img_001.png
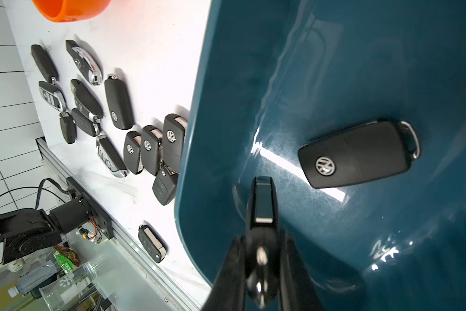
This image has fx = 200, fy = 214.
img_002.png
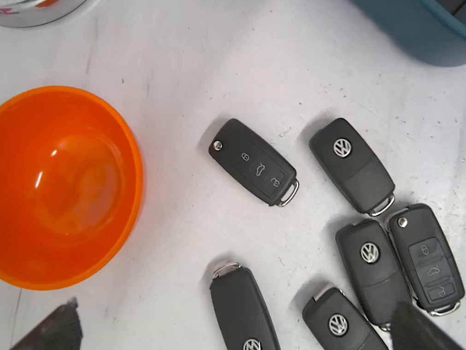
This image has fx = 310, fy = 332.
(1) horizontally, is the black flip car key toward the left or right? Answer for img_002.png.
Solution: right
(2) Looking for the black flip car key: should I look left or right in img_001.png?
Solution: right
